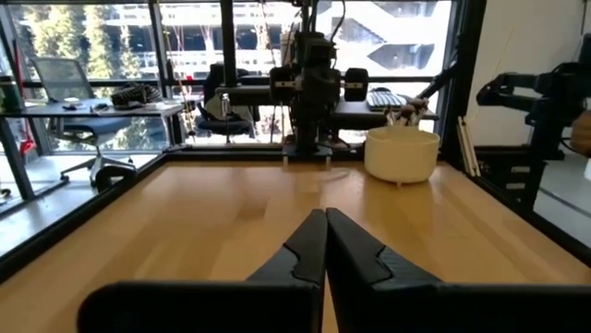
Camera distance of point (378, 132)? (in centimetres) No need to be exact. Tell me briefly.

It's roughly 64 centimetres from the lens.

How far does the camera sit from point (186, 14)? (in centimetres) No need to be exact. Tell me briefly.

It's roughly 295 centimetres from the lens.

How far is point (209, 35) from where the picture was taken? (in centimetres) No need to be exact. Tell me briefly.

301 centimetres or so.

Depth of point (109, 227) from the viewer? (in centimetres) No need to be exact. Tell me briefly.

About 47 centimetres from the camera.

